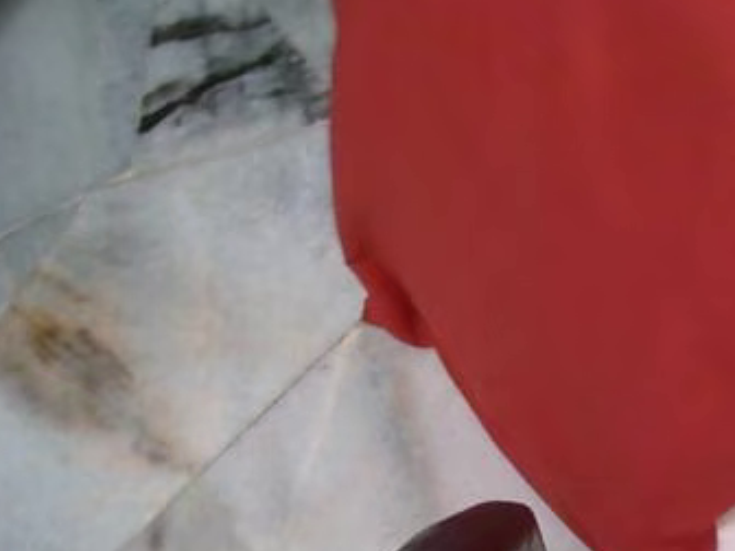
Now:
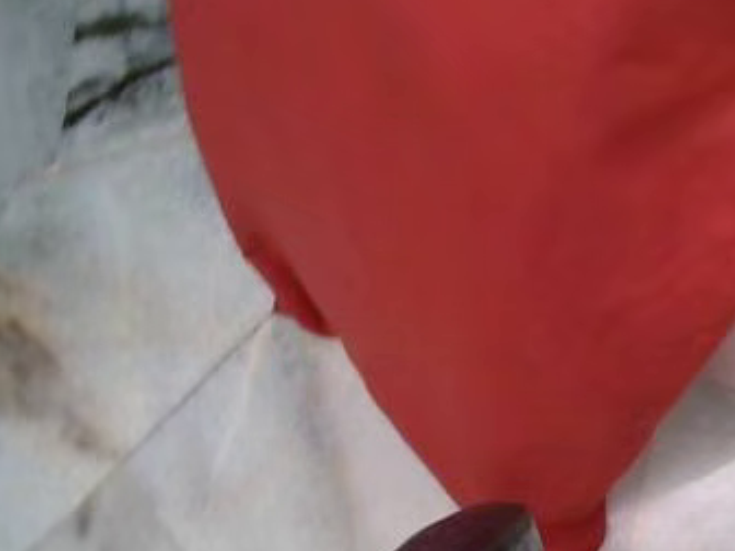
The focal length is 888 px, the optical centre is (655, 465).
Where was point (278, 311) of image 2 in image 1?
[367, 320]
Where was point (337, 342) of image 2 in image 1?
[432, 352]
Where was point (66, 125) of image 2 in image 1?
[141, 130]
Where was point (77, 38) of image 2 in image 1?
[154, 42]
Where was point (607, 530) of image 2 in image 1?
[718, 547]
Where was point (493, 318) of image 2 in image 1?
[726, 322]
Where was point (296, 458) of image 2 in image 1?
[384, 471]
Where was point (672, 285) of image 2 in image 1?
out of view
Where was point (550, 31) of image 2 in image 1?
out of view
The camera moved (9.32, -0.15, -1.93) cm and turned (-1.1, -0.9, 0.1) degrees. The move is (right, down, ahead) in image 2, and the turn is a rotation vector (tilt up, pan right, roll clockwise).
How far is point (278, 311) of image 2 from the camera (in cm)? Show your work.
In image 1: (367, 320)
Lens distortion: small
Without the rotation = (367, 320) rotated by (1.1, 0.9, -0.1) degrees = (381, 304)
Parallax in x = 381 - 278 = 103 px
Pixels from centre = 381 - 655 = -274 px
Depth = (focal length * move right - pixels from centre * move ahead) / parallax = (888 * 9.32 - (-274) * (-1.93)) / 103 = (8276.16 - 528.82) / 103 = 7747.34 / 103 = 75.2 cm
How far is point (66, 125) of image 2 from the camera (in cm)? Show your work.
In image 1: (141, 130)
Lens distortion: small
Without the rotation = (141, 130) rotated by (1.1, 0.9, -0.1) degrees = (155, 114)
Parallax in x = 155 - 66 = 89 px
Pixels from centre = 155 - 655 = -500 px
Depth = (focal length * move right - pixels from centre * move ahead) / parallax = (888 * 9.32 - (-500) * (-1.93)) / 89 = (8276.16 - 965) / 89 = 7311.16 / 89 = 82.1 cm
